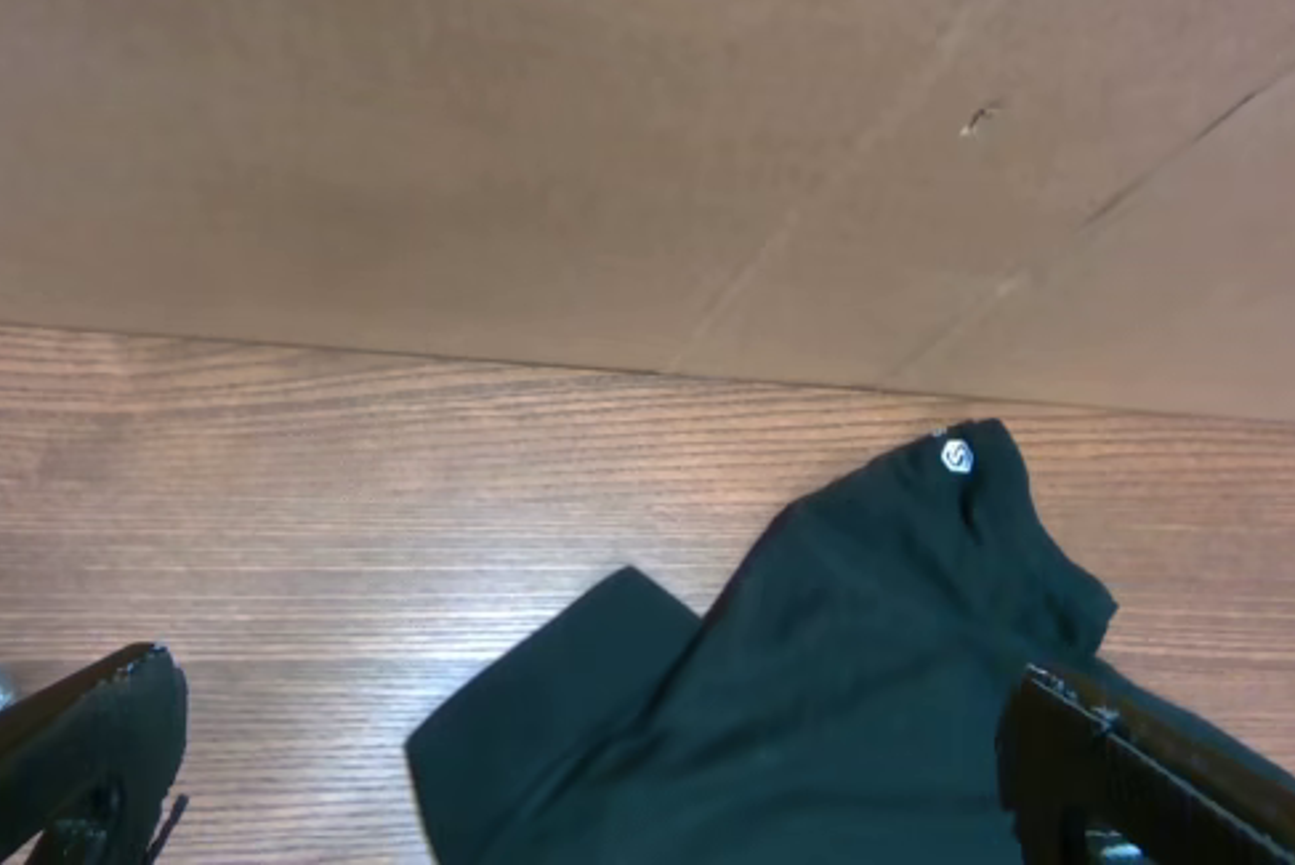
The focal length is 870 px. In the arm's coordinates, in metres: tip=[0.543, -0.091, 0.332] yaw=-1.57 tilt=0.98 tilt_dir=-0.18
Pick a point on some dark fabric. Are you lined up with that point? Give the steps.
Dark fabric: pixel (769, 735)
Going straight down, the gripper lands at: (393, 812)
Offset right in the image: about 0.183 m
Offset up in the image: about 0.040 m
Image right, in the arm's axes = (cos(yaw), sin(yaw)) = (cos(-1.57), sin(-1.57)) = (0.001, -1.000)
Image up, in the arm's axes = (-sin(yaw), cos(yaw)) = (1.000, 0.001)
Move = offset right * image right + offset up * image up = 0.183 * (0.001, -1.000) + 0.040 * (1.000, 0.001) = (0.040, -0.183) m
Target = tip + move = (0.543, -0.091) + (0.040, -0.183) = (0.583, -0.274) m
Distance to move = sqrt(0.040^2 + (-0.183)^2) = 0.187 m
Lined up (within 0.02 m)? 0.187 >= 0.02, so no
